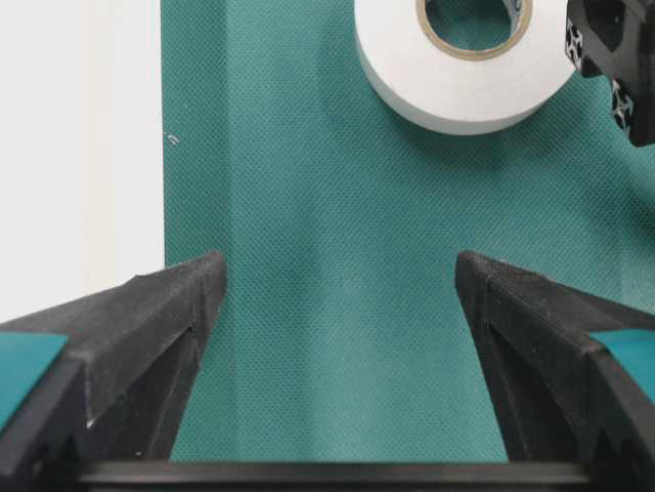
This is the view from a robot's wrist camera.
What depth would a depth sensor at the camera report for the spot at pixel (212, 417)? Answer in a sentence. The spot at pixel (212, 417) is at a depth of 21.8 cm.
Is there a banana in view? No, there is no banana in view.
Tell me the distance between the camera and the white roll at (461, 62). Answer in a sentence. From the lens, the white roll at (461, 62) is about 20.6 cm away.
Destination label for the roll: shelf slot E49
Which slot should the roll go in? Slot E49
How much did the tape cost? Can't tell from the photo.
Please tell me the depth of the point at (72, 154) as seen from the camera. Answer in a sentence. Relative to the camera, the point at (72, 154) sits at a depth of 22.3 cm.
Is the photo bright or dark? Bright and evenly lit.
